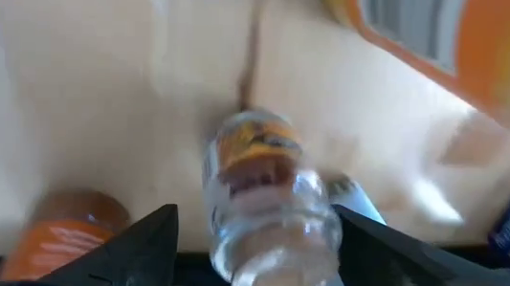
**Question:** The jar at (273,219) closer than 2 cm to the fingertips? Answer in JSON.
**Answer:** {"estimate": false}

